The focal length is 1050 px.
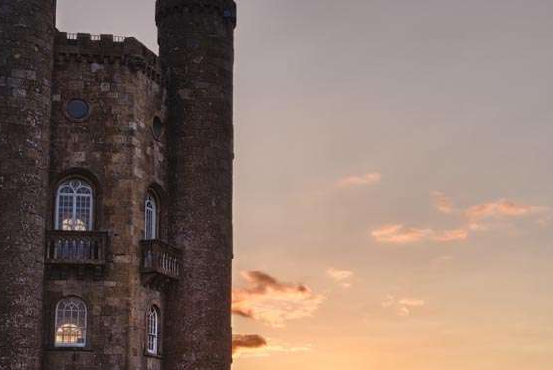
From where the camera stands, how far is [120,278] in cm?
4785

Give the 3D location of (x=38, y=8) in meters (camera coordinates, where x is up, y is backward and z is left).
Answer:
(8.03, -47.66, 10.81)

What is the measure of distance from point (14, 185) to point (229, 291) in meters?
13.3

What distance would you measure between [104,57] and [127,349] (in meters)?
13.8

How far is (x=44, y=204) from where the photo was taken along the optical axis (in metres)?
46.5

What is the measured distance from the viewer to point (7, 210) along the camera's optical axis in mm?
45063

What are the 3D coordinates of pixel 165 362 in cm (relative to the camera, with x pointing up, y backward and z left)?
(-868, -5131, 545)

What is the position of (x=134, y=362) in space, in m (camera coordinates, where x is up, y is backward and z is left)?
(-8.09, -47.82, 6.48)

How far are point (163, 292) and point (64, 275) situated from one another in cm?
605

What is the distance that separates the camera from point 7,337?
144 ft

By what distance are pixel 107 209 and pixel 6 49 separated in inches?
334

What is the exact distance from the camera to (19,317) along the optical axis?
4441cm

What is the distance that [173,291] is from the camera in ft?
170

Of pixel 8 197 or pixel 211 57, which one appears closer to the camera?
pixel 8 197

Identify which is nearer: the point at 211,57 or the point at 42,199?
the point at 42,199

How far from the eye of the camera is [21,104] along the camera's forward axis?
46202 mm

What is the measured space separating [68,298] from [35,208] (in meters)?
4.42

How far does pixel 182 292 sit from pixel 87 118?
982 cm

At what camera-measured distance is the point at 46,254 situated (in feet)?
153

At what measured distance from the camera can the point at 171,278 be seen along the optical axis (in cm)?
5066

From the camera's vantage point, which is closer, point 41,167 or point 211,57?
point 41,167
